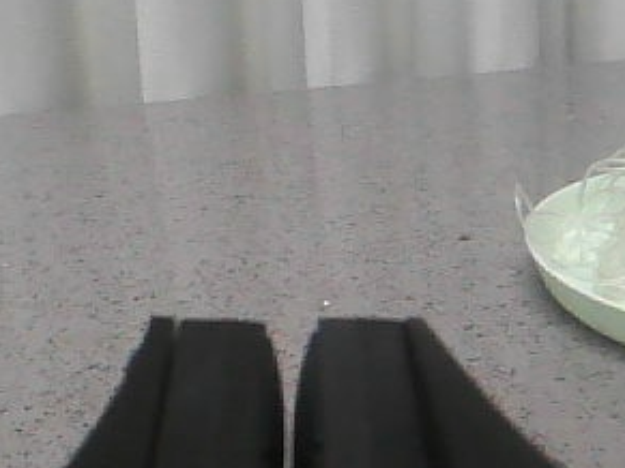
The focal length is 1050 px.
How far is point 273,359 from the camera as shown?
0.110 meters

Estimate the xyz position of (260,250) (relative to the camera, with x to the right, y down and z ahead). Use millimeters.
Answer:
(-24, 7, 489)

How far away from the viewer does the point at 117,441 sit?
92mm

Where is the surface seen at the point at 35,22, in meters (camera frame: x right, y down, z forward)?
(-0.208, -0.159, 0.778)

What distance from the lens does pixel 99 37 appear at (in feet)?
2.584

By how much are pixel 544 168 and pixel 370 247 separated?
0.139 m

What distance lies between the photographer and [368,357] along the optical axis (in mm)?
110

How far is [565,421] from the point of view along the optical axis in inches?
13.08

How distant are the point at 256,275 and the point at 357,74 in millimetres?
381

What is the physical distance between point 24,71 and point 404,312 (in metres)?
0.478

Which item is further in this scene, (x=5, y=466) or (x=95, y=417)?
(x=95, y=417)

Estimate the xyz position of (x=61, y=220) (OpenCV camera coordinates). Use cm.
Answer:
(-13.2, -0.7, 55.2)

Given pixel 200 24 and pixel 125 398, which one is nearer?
pixel 125 398

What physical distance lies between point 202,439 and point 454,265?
14.36 inches

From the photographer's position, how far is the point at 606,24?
812mm

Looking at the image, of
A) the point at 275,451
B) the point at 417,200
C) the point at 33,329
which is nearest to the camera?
the point at 275,451

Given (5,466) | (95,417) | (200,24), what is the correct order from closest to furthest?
1. (5,466)
2. (95,417)
3. (200,24)

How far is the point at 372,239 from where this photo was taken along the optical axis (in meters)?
0.489

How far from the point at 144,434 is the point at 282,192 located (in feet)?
1.553

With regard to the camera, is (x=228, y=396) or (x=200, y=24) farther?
(x=200, y=24)

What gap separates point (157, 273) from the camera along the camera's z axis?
0.471 meters

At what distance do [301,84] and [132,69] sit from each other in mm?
130

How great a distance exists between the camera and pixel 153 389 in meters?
0.100
